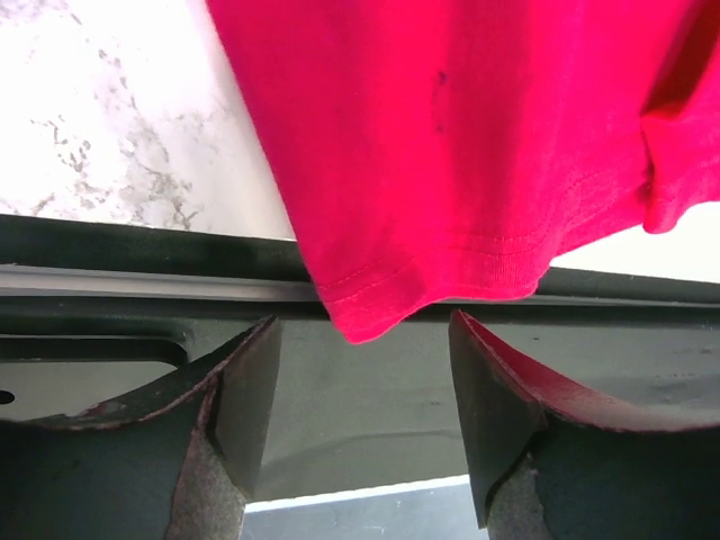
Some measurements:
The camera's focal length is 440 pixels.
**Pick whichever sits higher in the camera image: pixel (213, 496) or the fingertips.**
the fingertips

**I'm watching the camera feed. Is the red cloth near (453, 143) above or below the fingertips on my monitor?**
above

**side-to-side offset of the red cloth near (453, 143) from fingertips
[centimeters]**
right 2.7 centimeters

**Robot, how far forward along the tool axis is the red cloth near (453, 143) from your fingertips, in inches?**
approx. 1.1 inches

